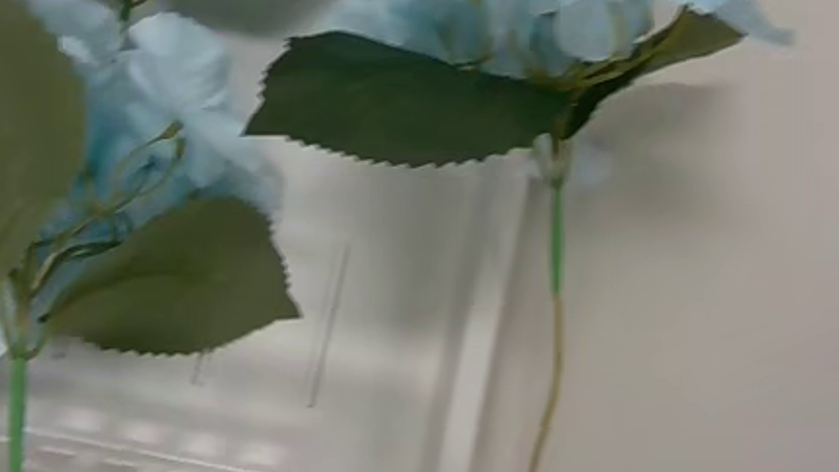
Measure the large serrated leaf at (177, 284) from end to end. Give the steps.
True span ~ 9.1 cm
Endpoints: (53, 333), (273, 247)
Span in pixels = sqrt((273 - 53)**2 + (333 - 247)**2) = 236 px
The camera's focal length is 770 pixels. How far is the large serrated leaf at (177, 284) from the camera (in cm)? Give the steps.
Depth = focal length * true span / span in pixels = 770 * 9.1 / 236 = 29.7 cm
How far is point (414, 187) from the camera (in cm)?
35.2
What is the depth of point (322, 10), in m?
0.356
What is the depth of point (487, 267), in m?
0.323
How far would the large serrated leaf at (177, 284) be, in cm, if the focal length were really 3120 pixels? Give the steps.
Depth = focal length * true span / span in pixels = 3120 * 9.1 / 236 = 120.3 cm
